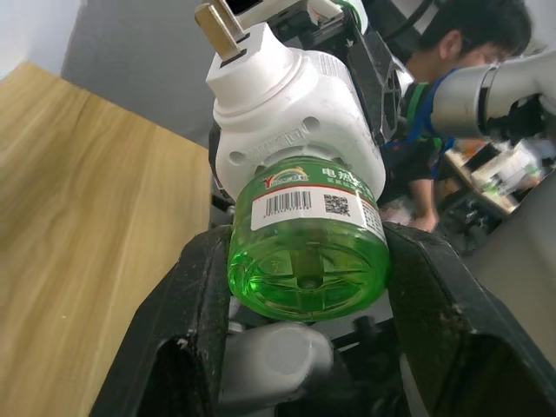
The spot at pixel x=201, y=276 to the barcode label at x=287, y=205, how far?
A) 5.4 cm
B) 1.1 cm
C) 2.5 cm
D) 11.8 cm
=> C) 2.5 cm
Are the camera and the barcode label at x=287, y=205 separated by more than 10 cm?
A) Yes
B) No
=> B) No
Which one is deeper in the image, the spot at pixel x=88, y=168 or the spot at pixel x=201, y=276?
A) the spot at pixel x=201, y=276
B) the spot at pixel x=88, y=168
=> B) the spot at pixel x=88, y=168
Estimate how far from the lens the spot at pixel x=251, y=237 is.
A) 26.1 cm
B) 14.3 cm
C) 7.9 cm
D) 47.6 cm
=> C) 7.9 cm
i need the depth for the spot at pixel x=237, y=221
A) 12.5 cm
B) 8.9 cm
=> B) 8.9 cm
The spot at pixel x=184, y=142 and the spot at pixel x=447, y=92: which of them is farther from the lens?
A) the spot at pixel x=184, y=142
B) the spot at pixel x=447, y=92
=> A) the spot at pixel x=184, y=142
Q: distance between the spot at pixel x=184, y=142 and the spot at pixel x=251, y=237?
A) 101.0 cm
B) 49.8 cm
C) 205.0 cm
D) 416.0 cm
=> B) 49.8 cm
How far apart, point to point, are the spot at pixel x=88, y=168 and the spot at pixel x=340, y=183?
A) 69.8 cm
B) 12.2 cm
C) 21.9 cm
D) 39.1 cm
=> D) 39.1 cm
